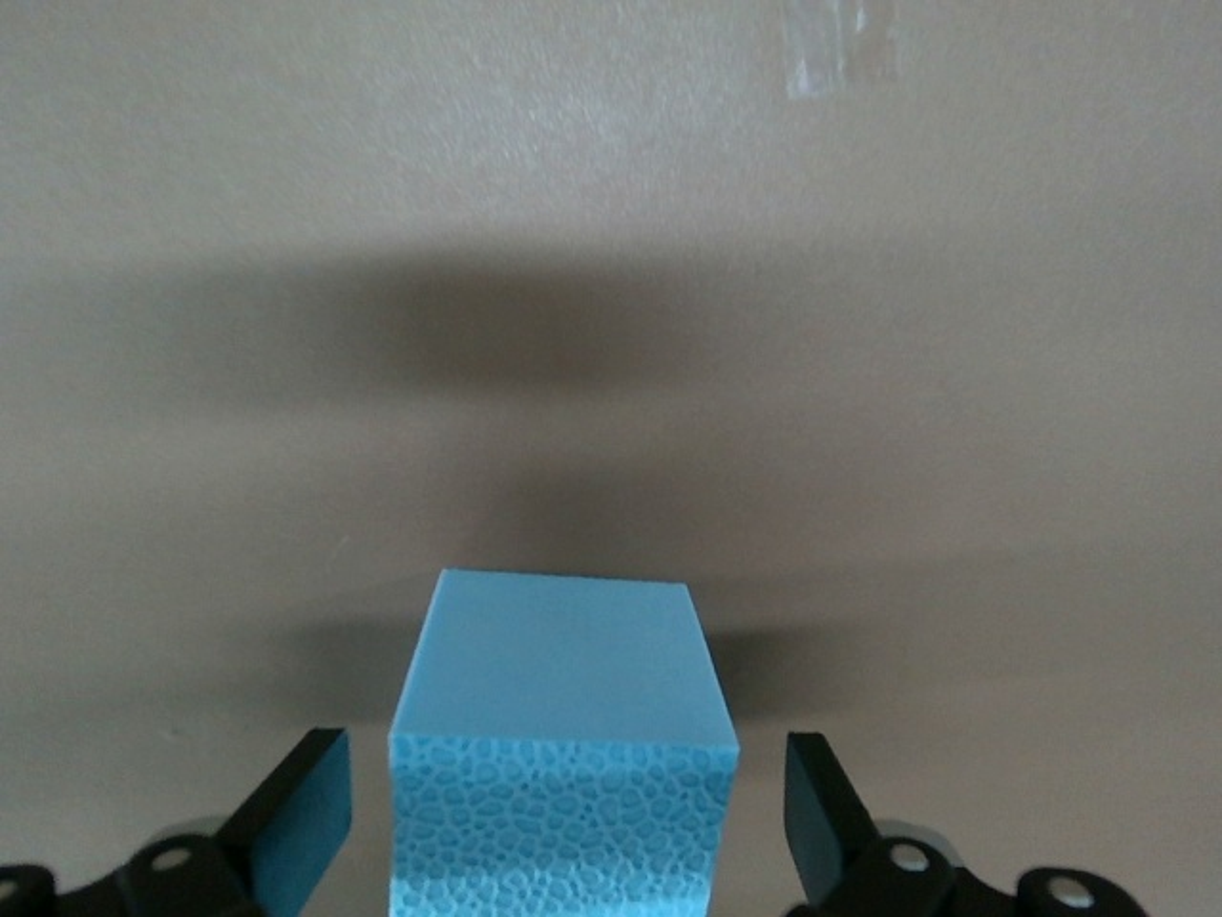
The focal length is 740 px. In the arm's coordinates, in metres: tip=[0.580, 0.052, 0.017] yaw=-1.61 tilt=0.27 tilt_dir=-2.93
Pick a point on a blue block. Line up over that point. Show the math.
Blue block: at (566, 746)
Going straight down, the gripper lands at: (570, 746)
Gap right in the image ≈ 0.000 m
Gap up in the image ≈ 0.027 m
Image right, in the arm's axes = (cos(yaw), sin(yaw)) = (cos(-1.61), sin(-1.61)) = (-0.039, -0.999)
Image up, in the arm's axes = (-sin(yaw), cos(yaw)) = (0.999, -0.039)
Move = gap right × image right + gap up × image up = 0.000 × (-0.039, -0.999) + 0.027 × (0.999, -0.039) = (0.027, -0.001) m
New position = tip + move = (0.580, 0.052) + (0.027, -0.001) = (0.607, 0.051) m
Distance to move = √(0.027² + (-0.001)²) = 0.027 m
Lined up to begin with (within 0.02 m)? 0.027 ≥ 0.02, so no
